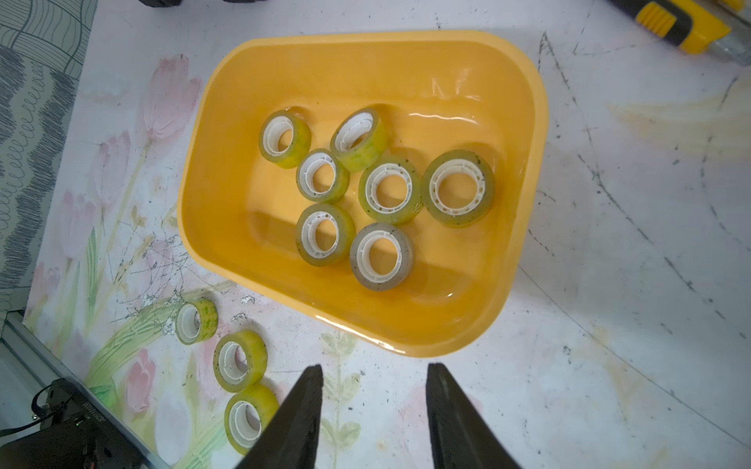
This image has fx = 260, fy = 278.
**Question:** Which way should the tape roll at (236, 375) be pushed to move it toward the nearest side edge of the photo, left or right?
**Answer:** left

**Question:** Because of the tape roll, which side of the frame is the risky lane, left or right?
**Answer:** left

